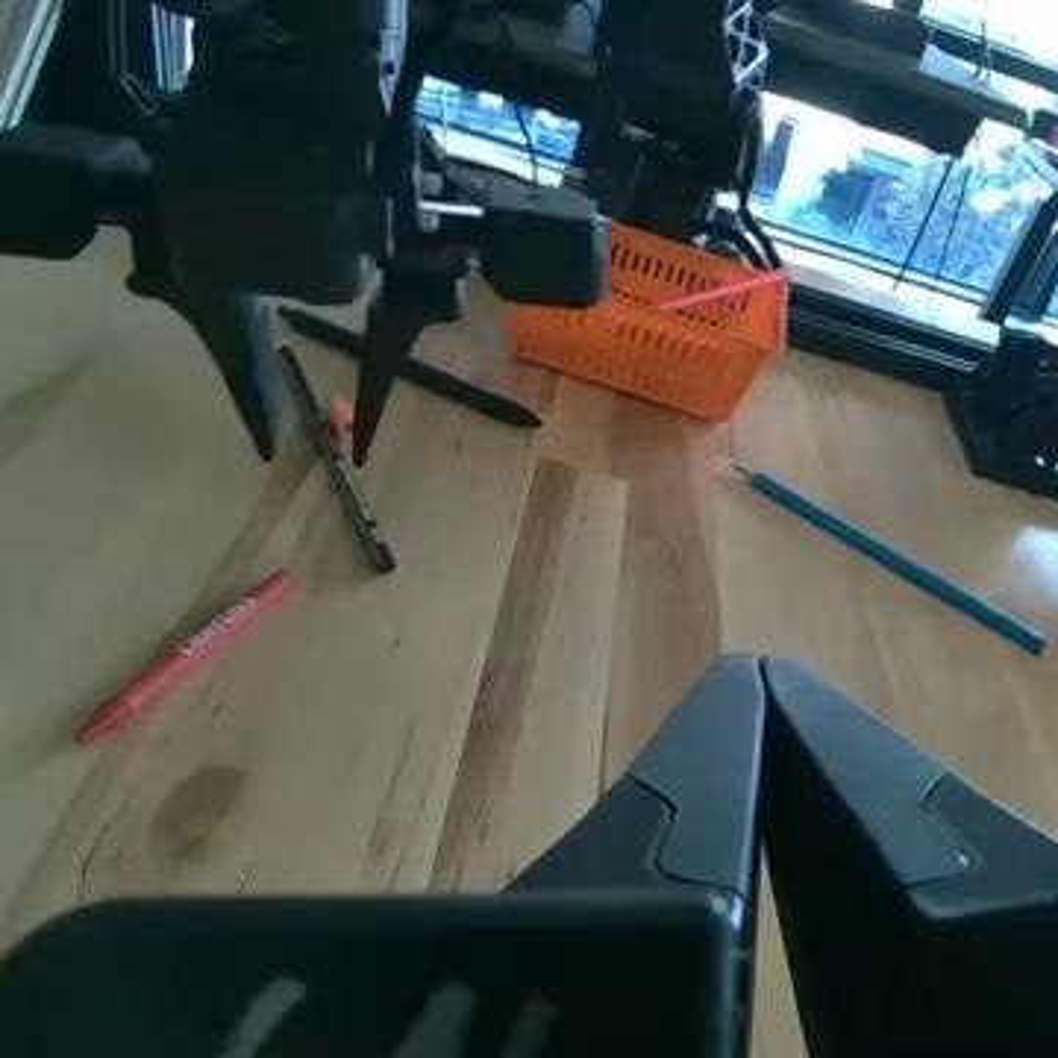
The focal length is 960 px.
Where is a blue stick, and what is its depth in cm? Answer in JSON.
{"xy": [824, 518], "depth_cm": 46.6}
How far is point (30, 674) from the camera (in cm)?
26.9
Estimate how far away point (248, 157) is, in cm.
24.6
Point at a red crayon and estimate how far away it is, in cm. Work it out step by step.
Pixel: (210, 642)
Edges: (81, 742), (290, 575)
Apparent size = sqrt((290 - 81)^2 + (742 - 575)^2) = 268 px
Actual size: about 8.3 cm
Depth = focal length * actual size / apparent size = 960 * 8.3 / 268 = 29.7 cm
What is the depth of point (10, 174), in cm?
24.6
